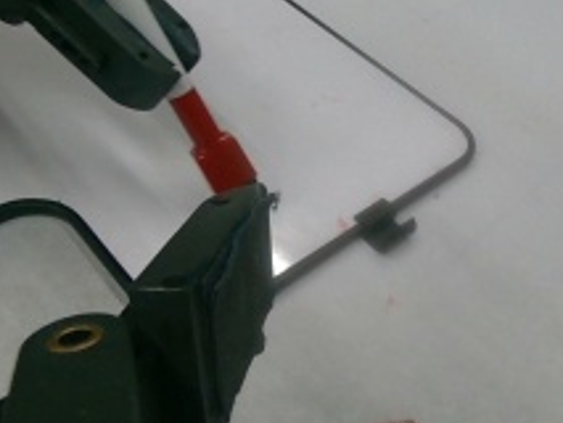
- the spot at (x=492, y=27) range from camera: 33 centimetres.
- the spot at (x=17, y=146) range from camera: 24 centimetres.
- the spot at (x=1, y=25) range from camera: 29 centimetres.
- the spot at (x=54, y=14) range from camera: 18 centimetres.
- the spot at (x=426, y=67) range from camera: 29 centimetres.
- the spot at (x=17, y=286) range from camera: 20 centimetres.
